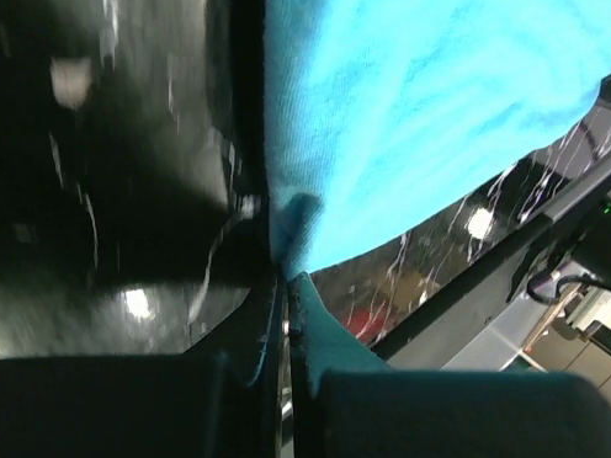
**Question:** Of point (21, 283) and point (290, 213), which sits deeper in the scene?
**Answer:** point (290, 213)

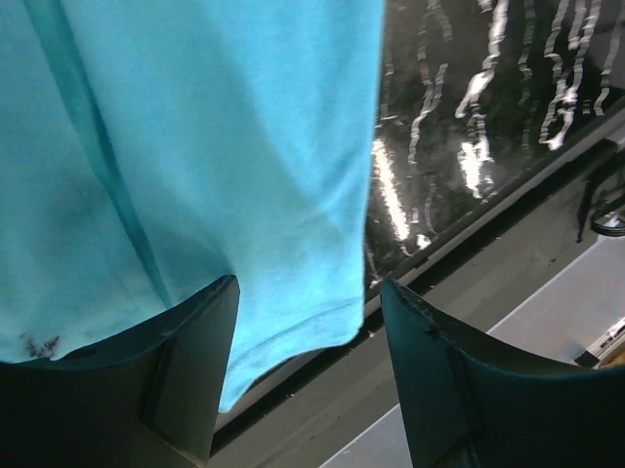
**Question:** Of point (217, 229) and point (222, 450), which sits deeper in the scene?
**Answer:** point (222, 450)

